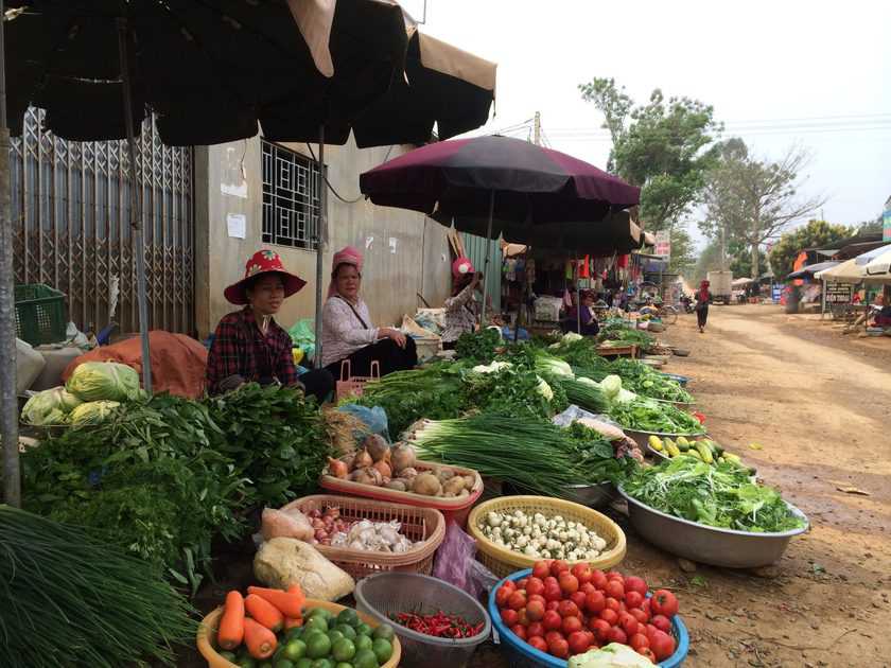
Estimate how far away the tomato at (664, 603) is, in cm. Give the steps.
Edge pixels: (666, 589), (666, 616)
Physical size ≈ 10.3 cm
Size in the image = 616 - 589 = 27 px
Focal length ≈ 560 px
Depth = focal length * physical size / size in the image = 560 * 10.3 / 27 = 213.6 cm
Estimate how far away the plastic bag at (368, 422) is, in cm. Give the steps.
Edge pixels: (337, 408), (388, 427)
Physical size ≈ 34.1 cm
Size in the image = sqrt((388 - 337)^2 + (427 - 408)^2) = 54 px
Depth = focal length * physical size / size in the image = 560 * 34.1 / 54 = 353.6 cm
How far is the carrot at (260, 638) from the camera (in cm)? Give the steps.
Edge pixels: (256, 621), (256, 659)
Physical size ≈ 11.2 cm
Size in the image = 659 - 621 = 38 px
Depth = focal length * physical size / size in the image = 560 * 11.2 / 38 = 165.1 cm
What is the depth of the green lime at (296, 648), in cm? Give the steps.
Edge pixels: (282, 649), (306, 649)
Physical size ≈ 7.0 cm
Size in the image = 306 - 282 = 24 px
Depth = focal length * physical size / size in the image = 560 * 7.0 / 24 = 163.3 cm
